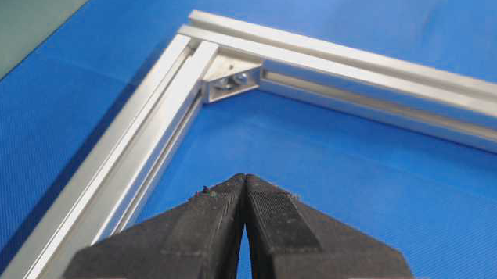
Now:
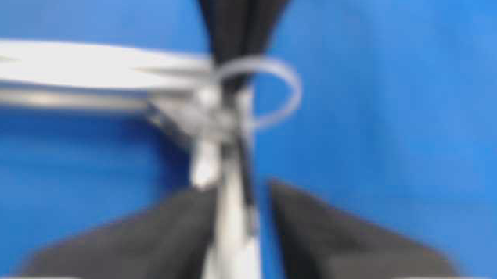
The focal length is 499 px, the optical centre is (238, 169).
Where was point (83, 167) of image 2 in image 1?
[472, 195]
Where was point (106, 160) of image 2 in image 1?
[493, 192]
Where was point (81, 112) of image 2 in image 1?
[466, 140]
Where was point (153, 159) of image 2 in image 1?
out of view
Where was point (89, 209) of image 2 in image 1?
[484, 238]
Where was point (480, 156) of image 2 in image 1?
out of view
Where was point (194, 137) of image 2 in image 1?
out of view
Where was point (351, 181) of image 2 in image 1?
out of view
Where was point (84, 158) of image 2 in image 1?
[471, 185]
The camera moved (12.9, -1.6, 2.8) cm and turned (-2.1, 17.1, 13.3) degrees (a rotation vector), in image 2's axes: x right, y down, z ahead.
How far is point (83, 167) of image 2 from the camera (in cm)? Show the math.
Same point in image 1: (472, 195)
Lens distortion: small
Corrected for the turn = (472, 195) rotated by (2.1, -17.1, -13.3) degrees = (307, 142)
Disparity in x = 307 - 83 = 224 px
Pixels from centre = 307 - 238 = 69 px
Depth = (focal length * move right - pixels from centre * move ahead) / disparity = (499 * 12.9 - 69 * 2.8) / 224 = (6437.1 - 193.2) / 224 = 6243.9 / 224 = 27.9 cm
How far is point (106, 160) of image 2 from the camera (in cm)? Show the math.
Same point in image 1: (493, 192)
Lens distortion: small
Corrected for the turn = (493, 192) rotated by (2.1, -17.1, -13.3) degrees = (324, 135)
Disparity in x = 324 - 106 = 218 px
Pixels from centre = 324 - 238 = 86 px
Depth = (focal length * move right - pixels from centre * move ahead) / disparity = (499 * 12.9 - 86 * 2.8) / 218 = (6437.1 - 240.8) / 218 = 6196.3 / 218 = 28.4 cm
